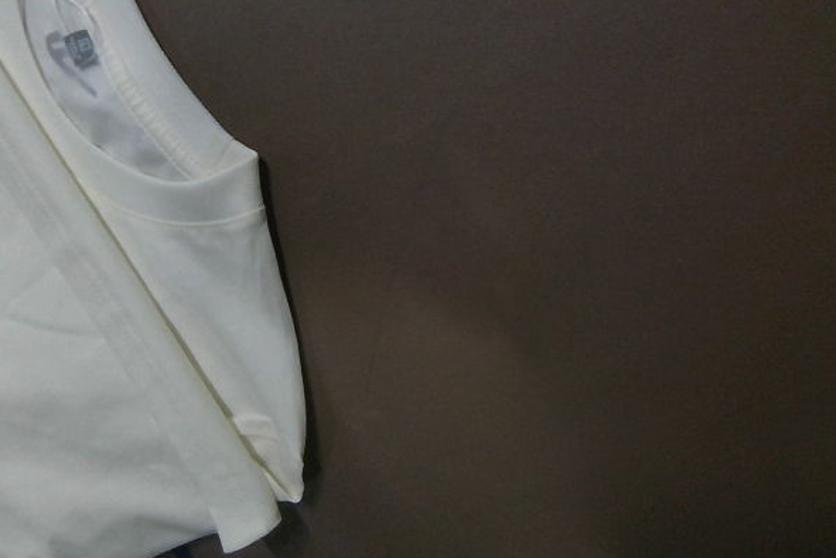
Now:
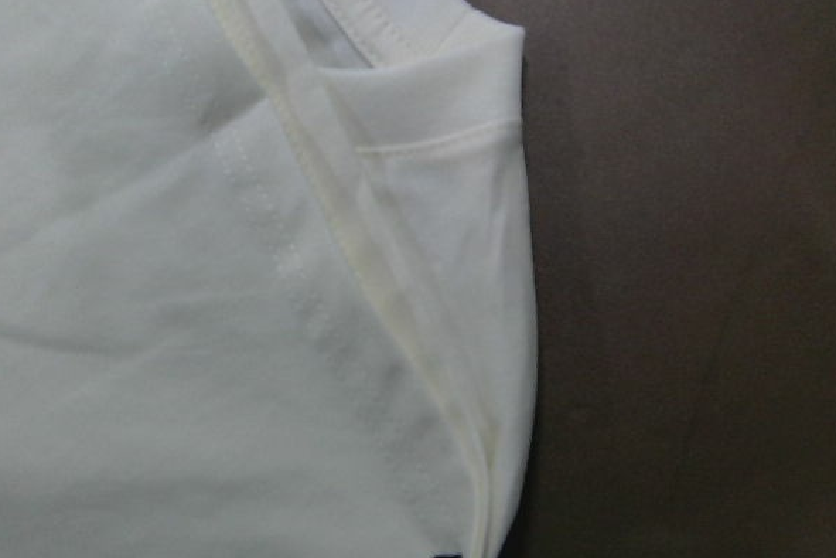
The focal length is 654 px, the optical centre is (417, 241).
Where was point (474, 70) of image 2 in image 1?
[235, 181]
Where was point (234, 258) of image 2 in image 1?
[136, 286]
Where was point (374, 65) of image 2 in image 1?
[186, 178]
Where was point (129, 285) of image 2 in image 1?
[90, 300]
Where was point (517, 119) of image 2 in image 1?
[260, 209]
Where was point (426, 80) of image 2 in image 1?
[212, 187]
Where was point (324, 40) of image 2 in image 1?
[158, 162]
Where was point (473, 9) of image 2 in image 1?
[233, 139]
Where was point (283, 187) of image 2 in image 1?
[152, 248]
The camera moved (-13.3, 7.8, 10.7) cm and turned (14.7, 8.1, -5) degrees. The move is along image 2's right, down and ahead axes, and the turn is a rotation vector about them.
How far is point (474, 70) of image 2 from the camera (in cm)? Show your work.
Match in image 1: (235, 181)
Lens distortion: small
Without the rotation = (235, 181) rotated by (-14.7, -8.1, 5) degrees = (128, 330)
Disparity in x = 128 − 474 = -346 px
Pixels from centre = 128 − 417 = -289 px
Depth = (focal length × move right − pixels from centre × move ahead) / disparity = (654 × (-13.3) − (-289) × 10.7) / (-346) = (-8698.2 − (-3092.3)) / (-346) = -5605.9 / (-346) = 16.2 cm
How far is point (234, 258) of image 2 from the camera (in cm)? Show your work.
Match in image 1: (136, 286)
Lens distortion: small
Without the rotation = (136, 286) rotated by (-14.7, -8.1, 5) degrees = (-11, 439)
Disparity in x = -11 − 234 = -245 px
Pixels from centre = -11 − 417 = -428 px
Depth = (focal length × move right − pixels from centre × move ahead) / disparity = (654 × (-13.3) − (-428) × 10.7) / (-245) = (-8698.2 − (-4579.6)) / (-245) = -4118.6 / (-245) = 16.8 cm
